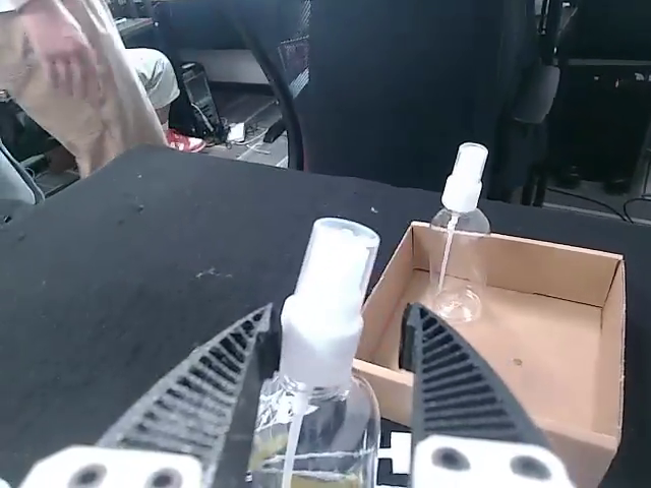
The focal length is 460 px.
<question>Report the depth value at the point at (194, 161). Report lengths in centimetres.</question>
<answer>61.1</answer>
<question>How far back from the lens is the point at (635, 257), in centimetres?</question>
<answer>37.5</answer>
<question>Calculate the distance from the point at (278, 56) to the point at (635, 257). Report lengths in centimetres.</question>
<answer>56.6</answer>
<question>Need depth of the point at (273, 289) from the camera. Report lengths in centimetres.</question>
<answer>41.6</answer>
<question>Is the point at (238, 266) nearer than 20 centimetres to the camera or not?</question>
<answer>no</answer>
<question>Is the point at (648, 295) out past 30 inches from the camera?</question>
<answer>no</answer>
